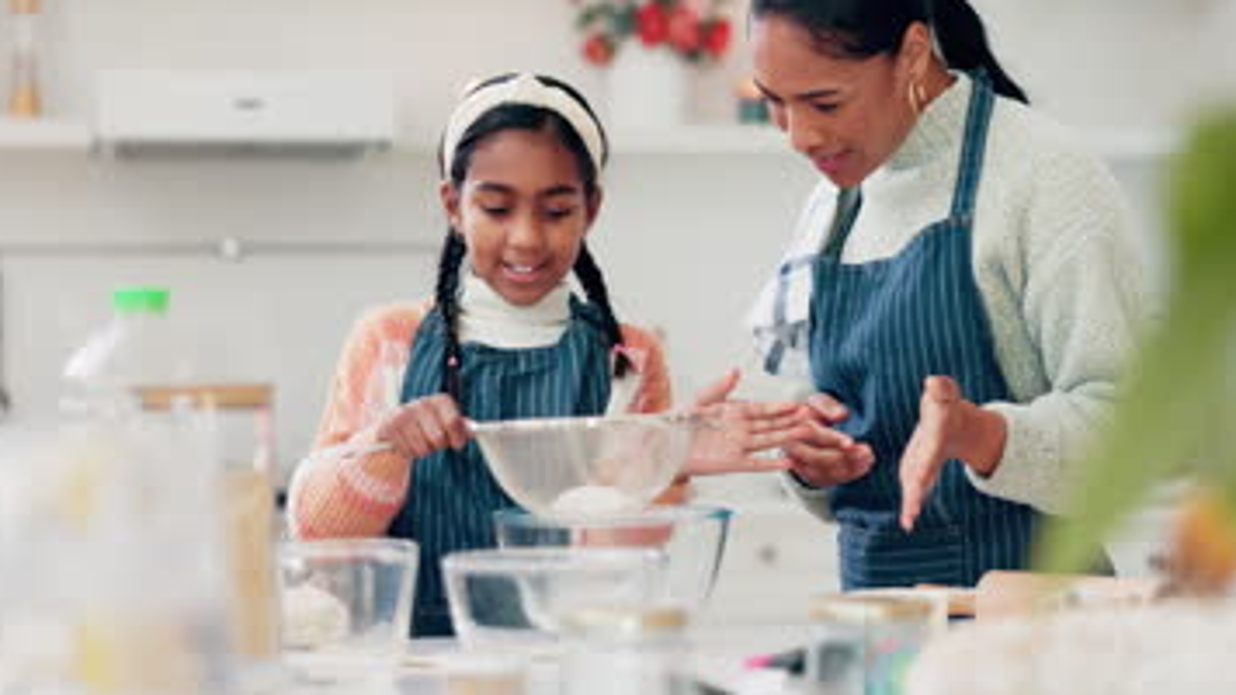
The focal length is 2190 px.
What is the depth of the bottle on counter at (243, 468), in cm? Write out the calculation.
Endpoints: (72, 350), (277, 655)
Physical size ≈ 24.0 cm
Apparent size = sqrt((277 - 72)^2 + (655 - 350)^2) = 367 px
Depth = focal length * physical size / apparent size = 2190 * 24.0 / 367 = 143.2 cm
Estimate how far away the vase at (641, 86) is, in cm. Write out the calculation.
Endpoints: (638, 42), (638, 131)
Physical size ≈ 17.9 cm
Apparent size = 131 - 42 = 89 px
Depth = focal length * physical size / apparent size = 2190 * 17.9 / 89 = 440.5 cm
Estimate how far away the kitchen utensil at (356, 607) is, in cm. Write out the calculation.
Endpoints: (279, 599), (413, 599)
Physical size ≈ 9.5 cm
Apparent size = 413 - 279 = 134 px
Depth = focal length * physical size / apparent size = 2190 * 9.5 / 134 = 155.3 cm
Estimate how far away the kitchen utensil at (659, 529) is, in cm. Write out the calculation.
Endpoints: (497, 545), (726, 545)
Physical size ≈ 16.8 cm
Apparent size = 726 - 497 = 229 px
Depth = focal length * physical size / apparent size = 2190 * 16.8 / 229 = 160.7 cm
